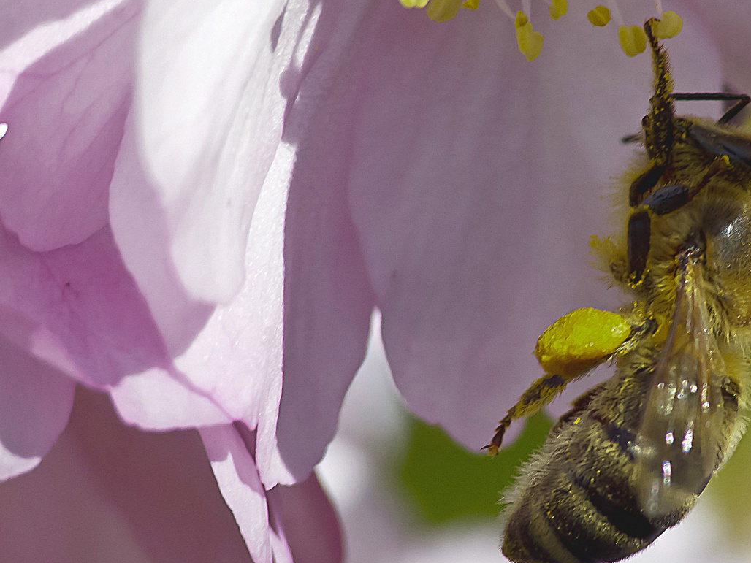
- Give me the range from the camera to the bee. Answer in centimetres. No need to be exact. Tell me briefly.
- 5 cm, roughly.
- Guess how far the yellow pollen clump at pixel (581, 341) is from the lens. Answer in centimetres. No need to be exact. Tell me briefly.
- Maybe 5 cm.
